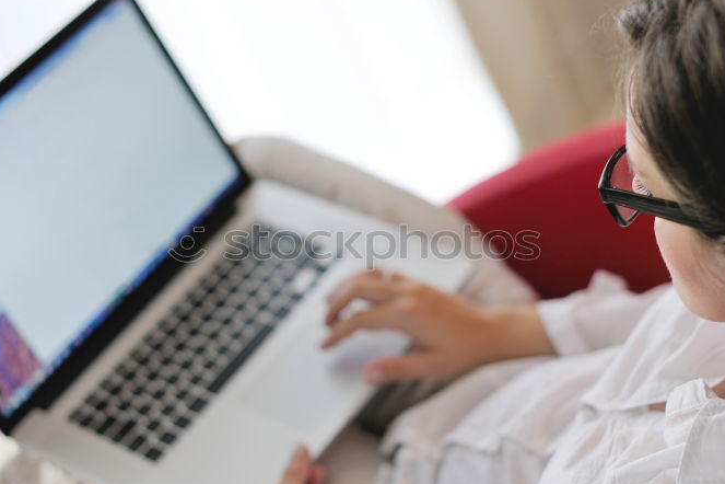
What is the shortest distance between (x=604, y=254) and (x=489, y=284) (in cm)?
19

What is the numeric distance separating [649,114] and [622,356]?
349 millimetres

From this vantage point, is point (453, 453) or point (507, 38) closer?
point (453, 453)

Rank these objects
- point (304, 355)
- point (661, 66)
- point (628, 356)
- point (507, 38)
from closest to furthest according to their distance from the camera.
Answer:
point (661, 66)
point (628, 356)
point (304, 355)
point (507, 38)

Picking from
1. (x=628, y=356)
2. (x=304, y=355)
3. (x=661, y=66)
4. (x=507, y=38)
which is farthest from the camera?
(x=507, y=38)

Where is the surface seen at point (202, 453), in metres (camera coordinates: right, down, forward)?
(-0.17, 0.23, 1.01)

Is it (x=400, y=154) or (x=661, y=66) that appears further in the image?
(x=400, y=154)

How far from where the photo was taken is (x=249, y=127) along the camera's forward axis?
181cm

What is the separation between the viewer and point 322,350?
110 cm

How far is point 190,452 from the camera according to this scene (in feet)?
3.33

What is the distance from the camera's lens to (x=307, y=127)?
6.19 feet

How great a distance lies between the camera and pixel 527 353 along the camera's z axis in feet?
3.64

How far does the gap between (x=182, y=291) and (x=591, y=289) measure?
0.51 m

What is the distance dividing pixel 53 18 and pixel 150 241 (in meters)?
0.56

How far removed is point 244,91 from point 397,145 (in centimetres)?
38

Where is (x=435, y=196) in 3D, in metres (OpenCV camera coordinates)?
(0.16, -0.10, 2.05)

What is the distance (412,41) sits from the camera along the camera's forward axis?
1.93m

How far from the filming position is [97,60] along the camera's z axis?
106cm

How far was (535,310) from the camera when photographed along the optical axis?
1.13 metres

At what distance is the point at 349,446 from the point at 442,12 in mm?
1048

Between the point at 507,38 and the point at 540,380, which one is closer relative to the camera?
the point at 540,380

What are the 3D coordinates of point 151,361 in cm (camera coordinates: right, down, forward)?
(-24, 14, 110)

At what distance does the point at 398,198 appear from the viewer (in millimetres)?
1231
